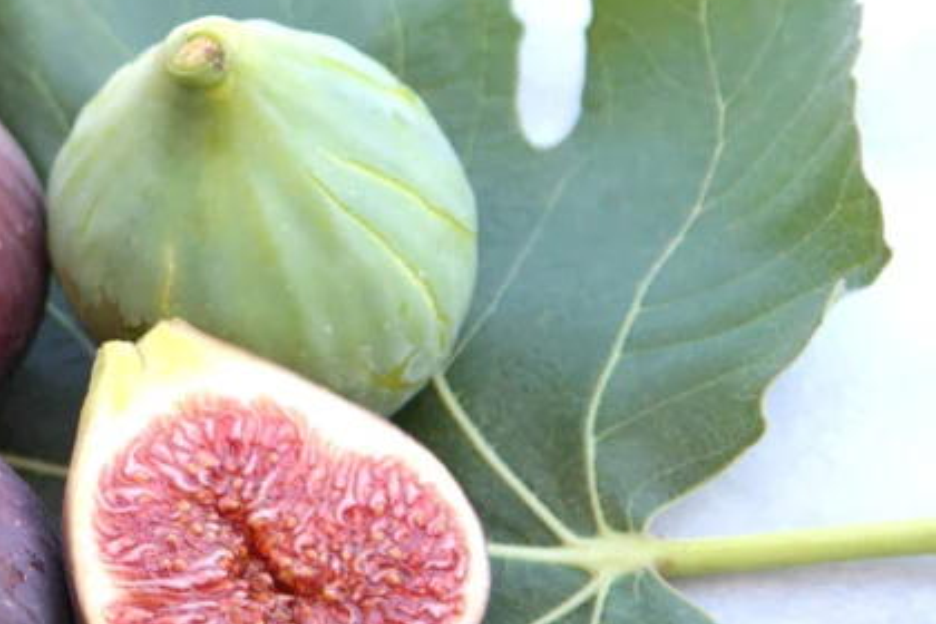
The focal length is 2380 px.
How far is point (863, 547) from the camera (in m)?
0.309
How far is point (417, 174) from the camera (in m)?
0.285
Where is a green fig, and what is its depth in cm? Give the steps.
Pixel: (268, 206)
Edges: (72, 130), (473, 286)
Size in the image = √((473 − 72)² + (286 − 130)²) = 430 px
Physical size ≈ 5.1 cm
Distance = focal length × physical size ÷ size in the image = 2380 × 5.1 ÷ 430 = 28.2 cm
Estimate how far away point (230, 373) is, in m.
0.284
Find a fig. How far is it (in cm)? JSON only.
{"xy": [261, 558], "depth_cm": 28.7}
